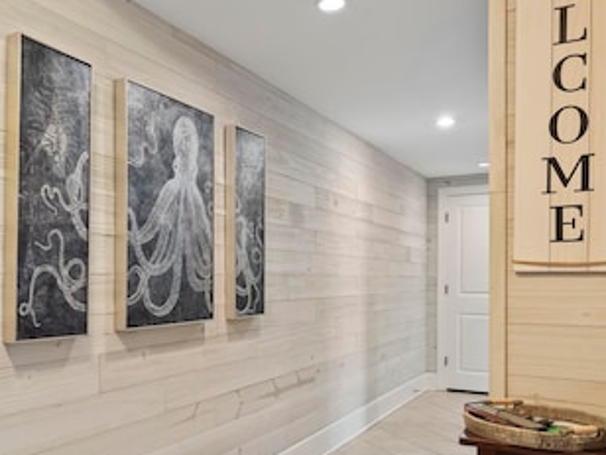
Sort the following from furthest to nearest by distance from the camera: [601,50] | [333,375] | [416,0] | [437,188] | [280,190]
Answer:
[437,188], [333,375], [280,190], [416,0], [601,50]

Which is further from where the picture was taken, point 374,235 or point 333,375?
point 374,235

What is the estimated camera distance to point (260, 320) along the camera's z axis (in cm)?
324

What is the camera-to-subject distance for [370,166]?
16.8ft

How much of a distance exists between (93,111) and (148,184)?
1.12 feet

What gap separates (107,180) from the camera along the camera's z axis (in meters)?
2.16

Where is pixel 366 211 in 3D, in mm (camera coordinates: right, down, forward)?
(456, -106, 4982)

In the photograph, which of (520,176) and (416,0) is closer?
(520,176)

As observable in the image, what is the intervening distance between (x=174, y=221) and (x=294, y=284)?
4.27ft

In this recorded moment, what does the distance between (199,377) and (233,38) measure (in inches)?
59.0

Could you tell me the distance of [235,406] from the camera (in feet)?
9.68

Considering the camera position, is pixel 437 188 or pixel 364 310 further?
pixel 437 188

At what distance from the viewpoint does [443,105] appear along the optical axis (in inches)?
159

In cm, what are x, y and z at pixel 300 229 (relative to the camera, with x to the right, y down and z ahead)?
(-4, 2, 376)

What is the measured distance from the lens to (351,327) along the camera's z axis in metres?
4.55

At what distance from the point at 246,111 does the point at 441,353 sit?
4.40 meters

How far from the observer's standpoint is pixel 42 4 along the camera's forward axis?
76.3 inches

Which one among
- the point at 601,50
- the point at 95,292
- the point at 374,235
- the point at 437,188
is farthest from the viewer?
the point at 437,188

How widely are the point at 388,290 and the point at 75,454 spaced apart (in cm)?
387

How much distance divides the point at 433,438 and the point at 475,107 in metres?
2.29

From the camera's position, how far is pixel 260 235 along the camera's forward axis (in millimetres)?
3194

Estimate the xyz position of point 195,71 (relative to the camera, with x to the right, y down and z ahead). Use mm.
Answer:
(-483, -680, 2777)

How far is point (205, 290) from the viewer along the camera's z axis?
8.83 feet
